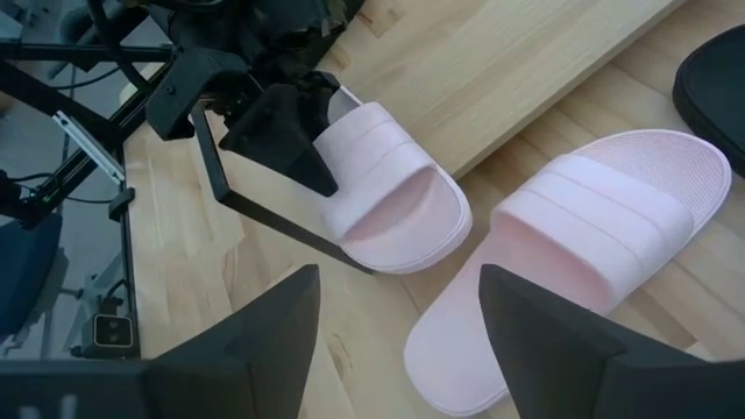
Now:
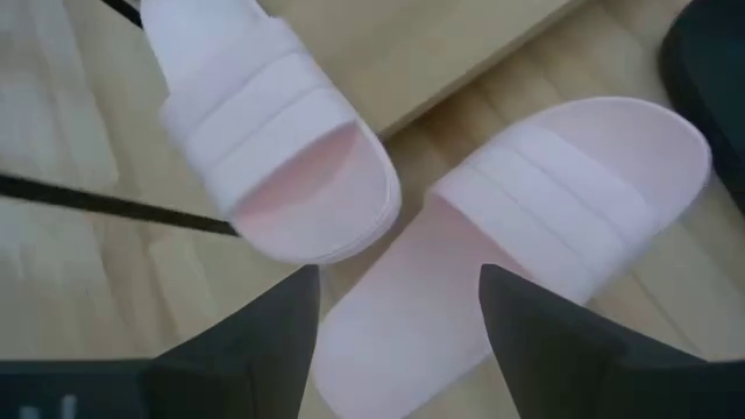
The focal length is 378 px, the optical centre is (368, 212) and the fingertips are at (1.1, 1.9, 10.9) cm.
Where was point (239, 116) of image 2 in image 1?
[350, 168]
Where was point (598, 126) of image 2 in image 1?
[628, 152]
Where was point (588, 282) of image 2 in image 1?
[635, 265]
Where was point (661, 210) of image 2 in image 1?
[696, 211]
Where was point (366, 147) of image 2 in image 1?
[442, 182]
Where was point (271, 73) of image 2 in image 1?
[372, 137]
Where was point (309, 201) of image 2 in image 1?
[402, 222]
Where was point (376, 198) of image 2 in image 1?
[452, 218]
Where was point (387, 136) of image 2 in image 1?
[458, 177]
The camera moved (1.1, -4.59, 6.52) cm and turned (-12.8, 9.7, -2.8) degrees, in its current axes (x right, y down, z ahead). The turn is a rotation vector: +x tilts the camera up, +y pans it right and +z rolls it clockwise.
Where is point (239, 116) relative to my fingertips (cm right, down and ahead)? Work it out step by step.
Same point in image 1: (350, 168)
Lens distortion: small
With the camera's turn undone = (350, 168) rotated by (12.8, -9.7, 2.8) degrees = (286, 74)
Disparity in x = 286 − 239 = 47 px
Pixels from centre = 286 − 368 = -82 px
Depth = (focal length × move right − pixels from centre × move ahead) ÷ disparity = (378 × 1.1 − (-82) × 6.52) ÷ 47 = (415.8 − (-534.64)) ÷ 47 = 950.44 ÷ 47 = 20.2 cm
Right of the camera = (x − centre x) × depth ÷ focal length = (239 − 368) × 20.2 ÷ 378 = -6.9 cm
Down from the camera = (y − centre y) × depth ÷ focal length = (116 − 212) × 20.2 ÷ 378 = -5.1 cm
From the fingertips = (right, down, depth) − fingertips = (-6.9, -5.1, 20.2) − (1.1, 1.9, 10.9) = (-8.0, -7.0, 9.3) cm
Would closing now pinch that exact spot? no
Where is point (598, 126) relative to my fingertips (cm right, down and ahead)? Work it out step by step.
Same point in image 1: (628, 152)
Lens distortion: small
With the camera's turn undone = (628, 152) rotated by (12.8, -9.7, 2.8) degrees = (558, 82)
Disparity in y = 82 − 126 = -44 px
Pixels from centre = 82 − 212 = -130 px
Depth = (focal length × move down − pixels from centre × move ahead) ÷ disparity = (378 × (-4.59) − (-130) × 6.52) ÷ (-44) = (-1735.02 − (-847.6)) ÷ (-44) = -887.42 ÷ (-44) = 20.2 cm
Right of the camera ≈ 12.4 cm
Down from the camera ≈ -4.7 cm
From the fingertips = (right, down, depth) − fingertips = (12.4, -4.7, 20.2) − (1.1, 1.9, 10.9) = (11.3, -6.6, 9.3) cm
Would closing now pinch that exact spot? no
